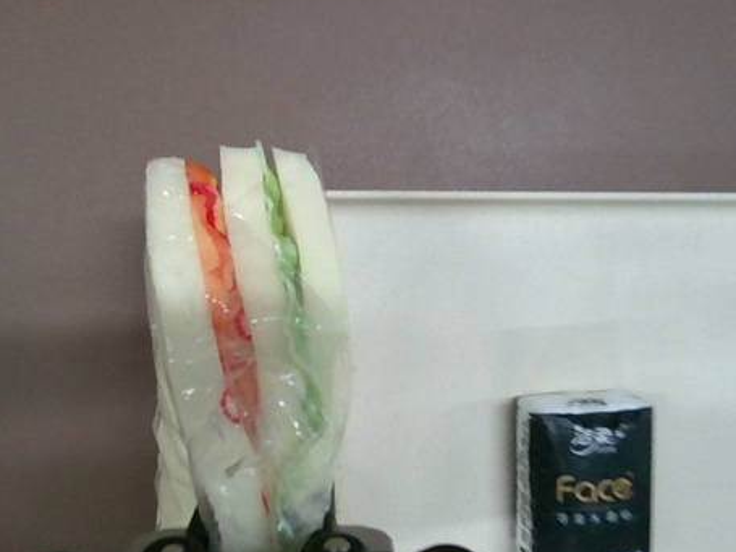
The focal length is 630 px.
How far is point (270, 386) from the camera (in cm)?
13.0
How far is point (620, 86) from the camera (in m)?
0.283
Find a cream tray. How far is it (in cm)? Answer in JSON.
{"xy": [560, 303], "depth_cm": 28.8}
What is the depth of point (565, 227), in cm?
28.5
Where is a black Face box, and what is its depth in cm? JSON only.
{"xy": [586, 478], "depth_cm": 26.9}
